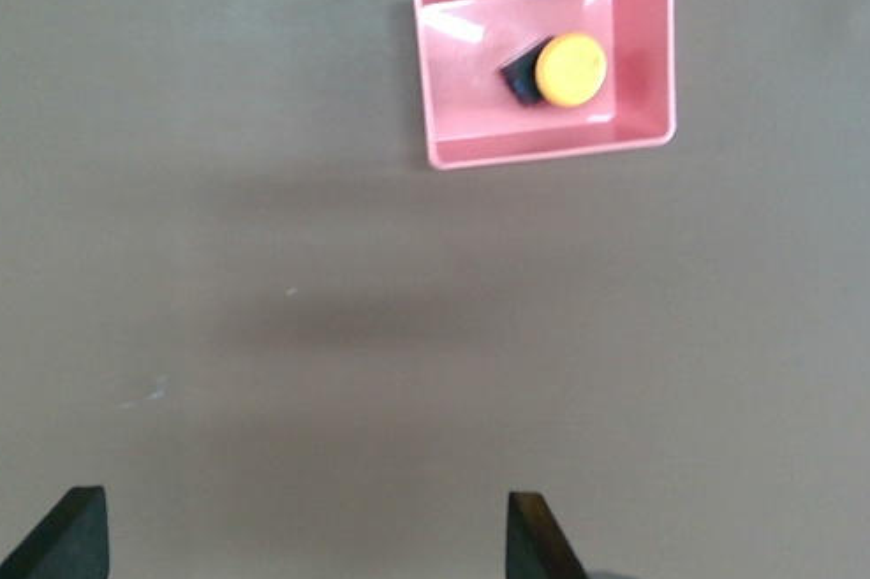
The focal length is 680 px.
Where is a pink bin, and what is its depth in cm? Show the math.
Location: (481, 13)
Opposite edges: (421, 71), (671, 43)
Apparent size = √((671 - 421)² + (71 - 43)²) = 252 px
True size ≈ 15.1 cm
Depth = focal length · true size / apparent size = 680 · 15.1 / 252 = 40.7 cm
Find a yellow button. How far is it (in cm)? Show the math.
Location: (571, 65)
Opposite edges: (571, 34), (571, 106)
Apparent size = 106 - 34 = 72 px
True size ≈ 3.9 cm
Depth = focal length · true size / apparent size = 680 · 3.9 / 72 = 36.8 cm
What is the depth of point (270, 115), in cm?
45.6
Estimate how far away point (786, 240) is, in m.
0.48
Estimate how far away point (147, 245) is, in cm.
47.7
